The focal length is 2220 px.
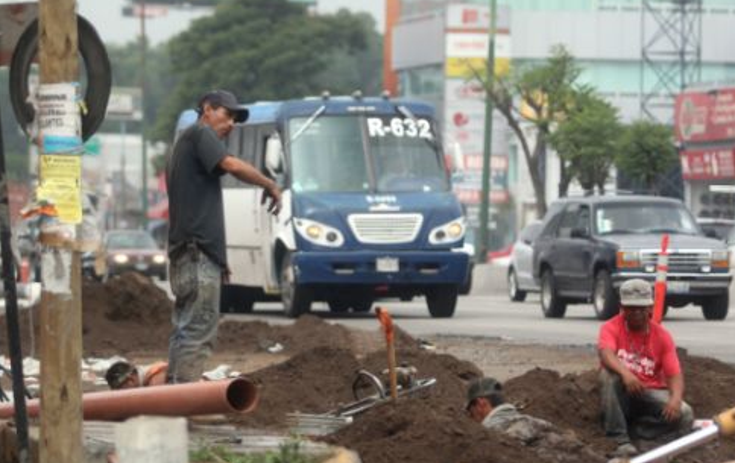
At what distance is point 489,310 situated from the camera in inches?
1395

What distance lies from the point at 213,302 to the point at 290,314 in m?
17.5

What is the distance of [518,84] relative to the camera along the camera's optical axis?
66.9 meters

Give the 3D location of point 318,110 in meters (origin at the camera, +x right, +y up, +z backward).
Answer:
(-0.68, 1.68, -30.68)

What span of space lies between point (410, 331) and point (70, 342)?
17.8 m

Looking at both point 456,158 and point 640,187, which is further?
point 640,187

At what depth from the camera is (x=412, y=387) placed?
14.1 m

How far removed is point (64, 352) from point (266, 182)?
11.1ft

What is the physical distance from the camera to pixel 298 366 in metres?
16.6

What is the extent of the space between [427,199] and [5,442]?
1921 cm

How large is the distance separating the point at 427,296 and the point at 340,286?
1609 millimetres

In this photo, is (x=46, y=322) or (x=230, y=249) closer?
(x=46, y=322)

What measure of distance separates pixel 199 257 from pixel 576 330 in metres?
15.4

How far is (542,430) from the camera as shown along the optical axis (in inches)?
469

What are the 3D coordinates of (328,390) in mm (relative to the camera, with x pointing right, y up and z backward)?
(-273, -1124, -15670)

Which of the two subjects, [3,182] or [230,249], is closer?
[3,182]

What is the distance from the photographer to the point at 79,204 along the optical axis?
9.58m

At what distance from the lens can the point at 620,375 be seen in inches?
502

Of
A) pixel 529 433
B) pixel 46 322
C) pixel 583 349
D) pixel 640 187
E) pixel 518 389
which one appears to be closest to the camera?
pixel 46 322

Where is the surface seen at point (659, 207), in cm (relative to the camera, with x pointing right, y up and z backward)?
(407, 34, -3110)

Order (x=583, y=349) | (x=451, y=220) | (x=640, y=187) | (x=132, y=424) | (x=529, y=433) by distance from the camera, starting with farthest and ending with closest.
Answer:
(x=640, y=187) → (x=451, y=220) → (x=583, y=349) → (x=529, y=433) → (x=132, y=424)

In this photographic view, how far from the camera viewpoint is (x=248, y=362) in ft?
69.3

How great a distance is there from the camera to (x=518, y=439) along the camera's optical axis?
11.8 metres
